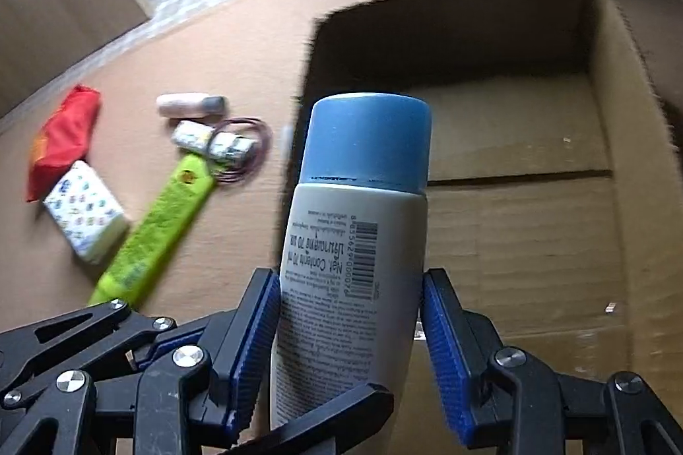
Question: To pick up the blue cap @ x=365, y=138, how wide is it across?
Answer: 1.5 inches or so.

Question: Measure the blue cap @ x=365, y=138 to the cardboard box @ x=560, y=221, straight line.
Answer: Estimated: 5.3 inches.

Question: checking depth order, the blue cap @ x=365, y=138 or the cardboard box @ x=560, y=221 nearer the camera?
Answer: Closer: the blue cap

